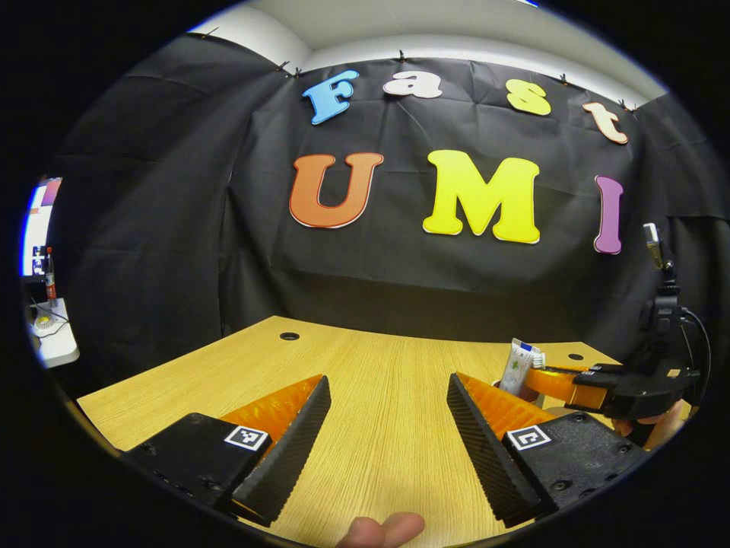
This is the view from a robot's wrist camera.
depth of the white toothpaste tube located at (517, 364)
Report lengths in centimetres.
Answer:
Seen from the camera, the white toothpaste tube located at (517, 364) lies at a depth of 23 centimeters.
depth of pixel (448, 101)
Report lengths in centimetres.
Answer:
Seen from the camera, pixel (448, 101) lies at a depth of 61 centimeters.
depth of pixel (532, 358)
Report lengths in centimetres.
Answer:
Seen from the camera, pixel (532, 358) lies at a depth of 21 centimeters.
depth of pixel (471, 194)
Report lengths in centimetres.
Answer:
Seen from the camera, pixel (471, 194) lies at a depth of 61 centimeters.
